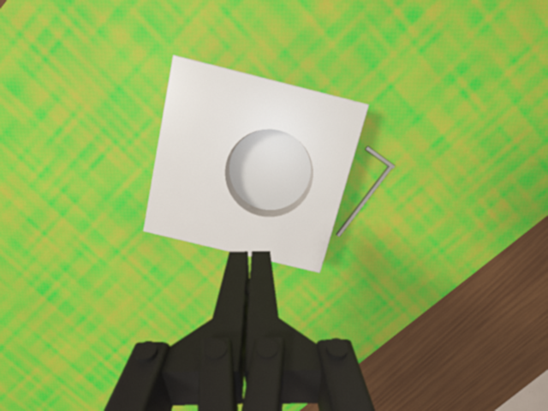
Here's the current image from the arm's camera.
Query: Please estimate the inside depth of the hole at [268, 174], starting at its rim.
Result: 1.7 centimetres.
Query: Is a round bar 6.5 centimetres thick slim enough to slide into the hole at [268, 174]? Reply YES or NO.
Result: NO.
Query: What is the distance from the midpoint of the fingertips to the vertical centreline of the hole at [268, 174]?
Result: 1.9 centimetres.
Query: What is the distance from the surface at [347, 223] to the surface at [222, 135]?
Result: 9.0 centimetres.
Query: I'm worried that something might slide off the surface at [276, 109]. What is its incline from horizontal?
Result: 0 degrees.
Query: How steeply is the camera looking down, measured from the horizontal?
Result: 77 degrees.
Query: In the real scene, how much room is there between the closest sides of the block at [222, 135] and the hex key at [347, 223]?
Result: 0.8 centimetres.
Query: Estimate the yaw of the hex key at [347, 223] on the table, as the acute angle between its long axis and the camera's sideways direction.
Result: 55 degrees.
